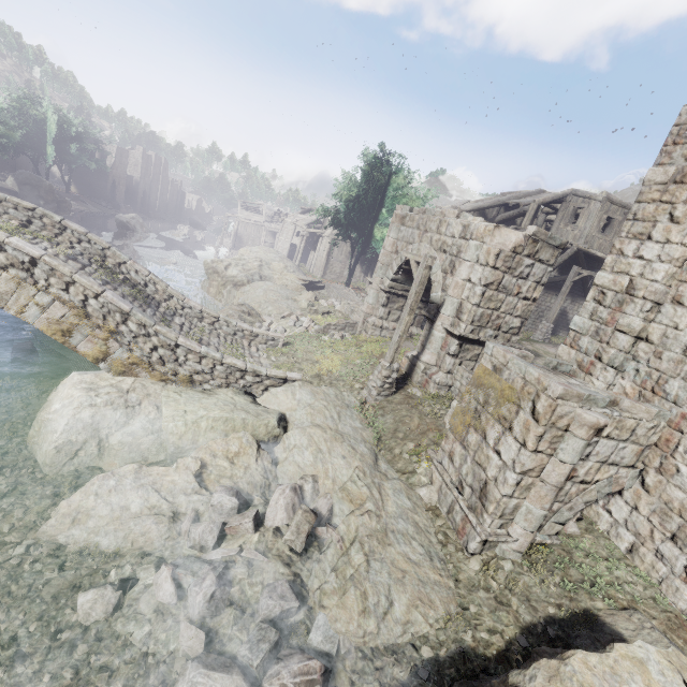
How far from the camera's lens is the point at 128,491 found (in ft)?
22.2

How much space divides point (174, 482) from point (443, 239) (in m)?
11.5

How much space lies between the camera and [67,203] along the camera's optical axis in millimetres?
42188

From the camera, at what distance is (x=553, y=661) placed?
3.58 metres

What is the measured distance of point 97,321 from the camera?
365 inches

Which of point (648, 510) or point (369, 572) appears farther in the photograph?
point (648, 510)

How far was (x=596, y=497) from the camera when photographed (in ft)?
21.4

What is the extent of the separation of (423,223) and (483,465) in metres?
10.6

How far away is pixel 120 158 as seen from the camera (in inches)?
2510

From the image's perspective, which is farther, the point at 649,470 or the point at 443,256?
the point at 443,256

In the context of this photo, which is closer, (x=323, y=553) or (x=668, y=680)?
(x=668, y=680)

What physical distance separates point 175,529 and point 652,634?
786 cm

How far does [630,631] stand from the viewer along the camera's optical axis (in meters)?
5.12

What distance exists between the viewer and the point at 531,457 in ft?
19.4

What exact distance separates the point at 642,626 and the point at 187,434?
9.25 meters

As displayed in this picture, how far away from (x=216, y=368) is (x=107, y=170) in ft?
220

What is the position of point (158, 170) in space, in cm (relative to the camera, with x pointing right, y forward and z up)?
(-4211, 7812, 3943)

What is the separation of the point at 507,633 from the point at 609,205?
22.5m

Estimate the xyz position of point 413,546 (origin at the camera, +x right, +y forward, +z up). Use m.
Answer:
(1.36, 6.62, -3.92)

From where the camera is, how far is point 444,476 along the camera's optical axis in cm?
755

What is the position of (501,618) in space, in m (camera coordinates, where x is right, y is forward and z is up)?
(2.59, 5.62, -4.50)

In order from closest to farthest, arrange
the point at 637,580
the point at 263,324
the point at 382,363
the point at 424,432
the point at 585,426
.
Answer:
the point at 585,426
the point at 637,580
the point at 424,432
the point at 382,363
the point at 263,324

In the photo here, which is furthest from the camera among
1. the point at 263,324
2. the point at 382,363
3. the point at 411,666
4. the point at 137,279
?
the point at 263,324
